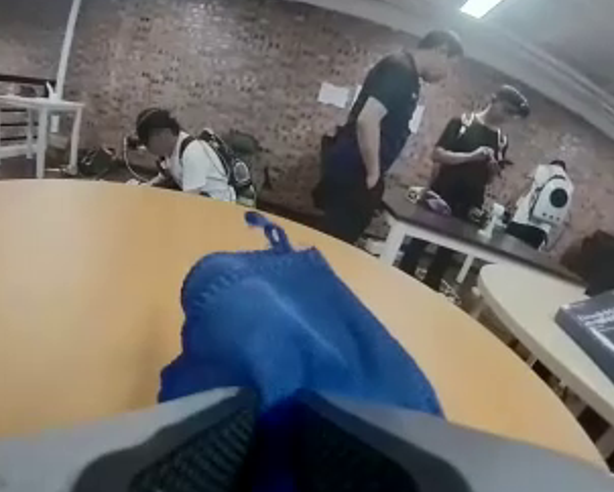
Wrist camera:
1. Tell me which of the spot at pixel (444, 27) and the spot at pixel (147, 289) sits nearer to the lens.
the spot at pixel (147, 289)
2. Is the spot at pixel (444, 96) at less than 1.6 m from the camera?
no
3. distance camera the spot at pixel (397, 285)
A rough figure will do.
about 0.5 m
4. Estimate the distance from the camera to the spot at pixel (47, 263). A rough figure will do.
about 0.3 m
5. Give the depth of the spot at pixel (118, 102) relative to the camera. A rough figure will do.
about 3.0 m
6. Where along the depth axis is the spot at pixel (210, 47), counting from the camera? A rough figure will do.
about 2.8 m
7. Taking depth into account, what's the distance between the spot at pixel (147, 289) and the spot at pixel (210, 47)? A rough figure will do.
about 3.5 m
